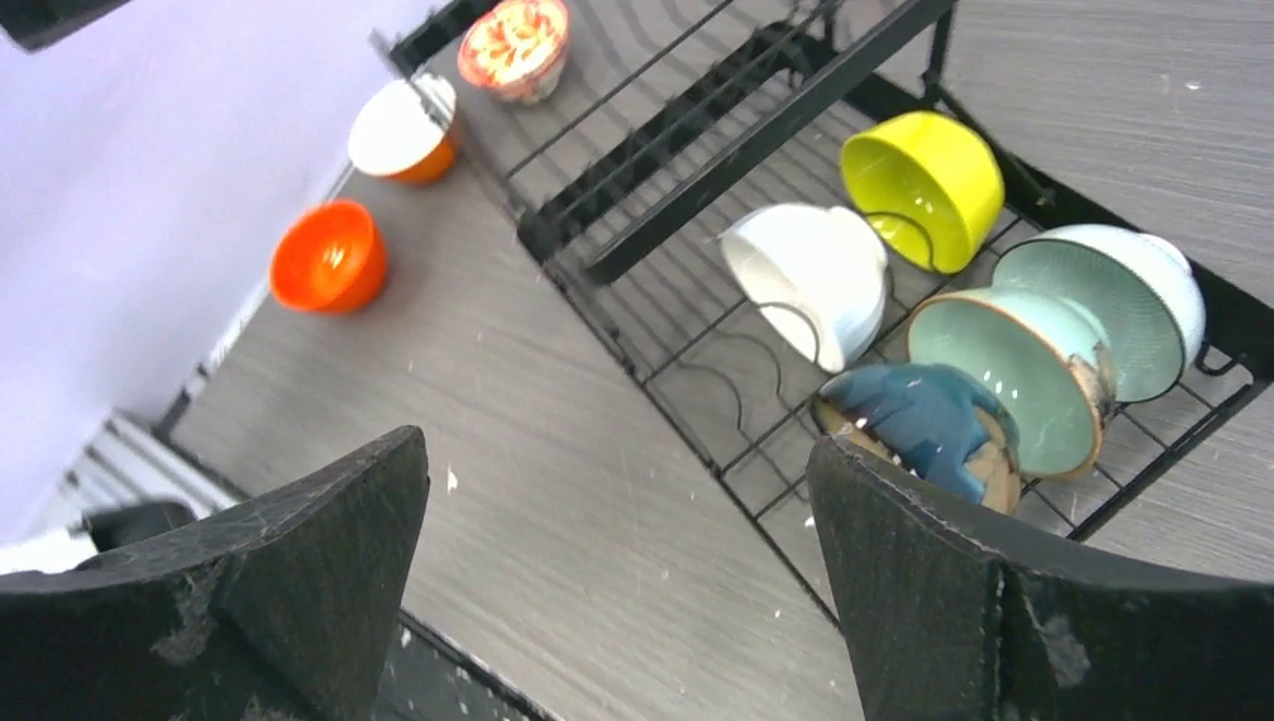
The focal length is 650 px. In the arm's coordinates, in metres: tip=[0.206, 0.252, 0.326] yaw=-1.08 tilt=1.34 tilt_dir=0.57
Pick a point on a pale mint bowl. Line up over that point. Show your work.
Pale mint bowl: at (1019, 337)
Spot straight below the gripper: (778, 599)
Gap right in the image ≈ 0.148 m
Gap up in the image ≈ 0.113 m
Image right, in the arm's axes = (cos(yaw), sin(yaw)) = (cos(-1.08), sin(-1.08)) = (0.471, -0.882)
Image up, in the arm's axes = (-sin(yaw), cos(yaw)) = (0.882, 0.471)
Move = gap right · image right + gap up · image up = 0.148 · (0.471, -0.882) + 0.113 · (0.882, 0.471) = (0.169, -0.077) m
New position = tip + move = (0.206, 0.252) + (0.169, -0.077) = (0.375, 0.175) m
Distance to move = √(0.169² + (-0.077)²) = 0.186 m
Lined up before moving (within 0.02 m)? 0.186 ≥ 0.02, so no
